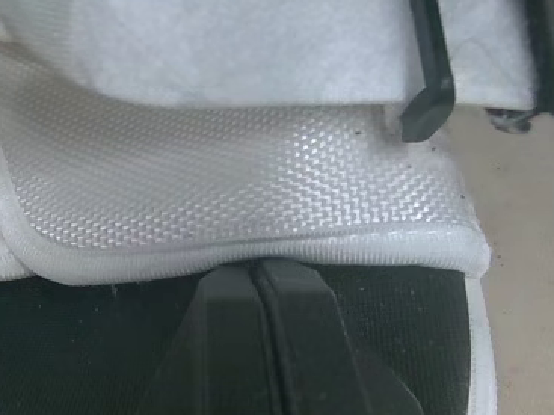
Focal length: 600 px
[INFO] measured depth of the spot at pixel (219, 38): 72 millimetres
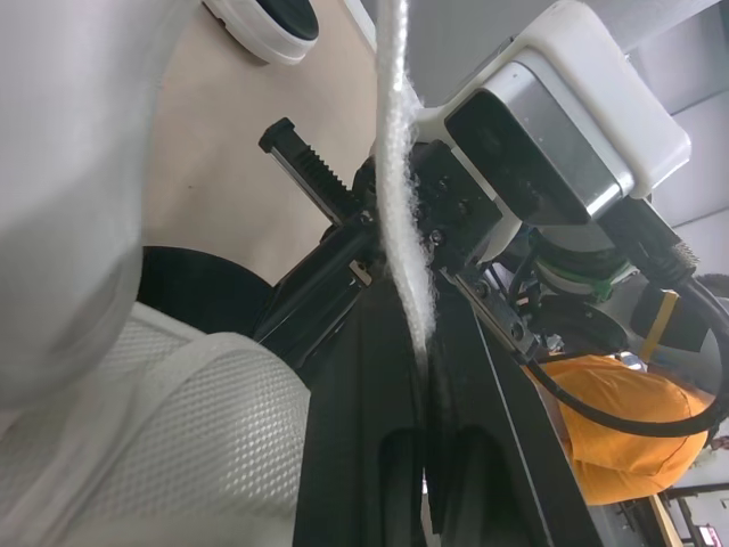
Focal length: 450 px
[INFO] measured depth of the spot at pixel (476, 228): 132 millimetres
